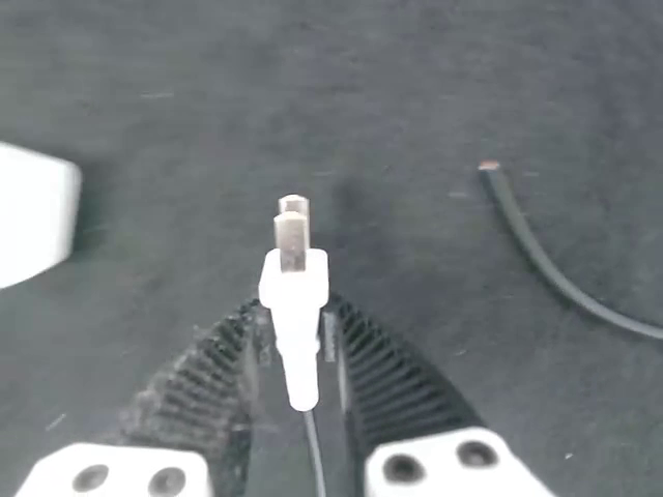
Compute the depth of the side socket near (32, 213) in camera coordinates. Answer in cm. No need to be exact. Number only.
12
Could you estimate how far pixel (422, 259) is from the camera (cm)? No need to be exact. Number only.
14
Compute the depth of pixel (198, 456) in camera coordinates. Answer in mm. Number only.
75
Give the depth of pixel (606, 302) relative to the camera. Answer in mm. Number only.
150
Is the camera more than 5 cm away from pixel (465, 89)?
yes
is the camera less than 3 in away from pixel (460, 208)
no
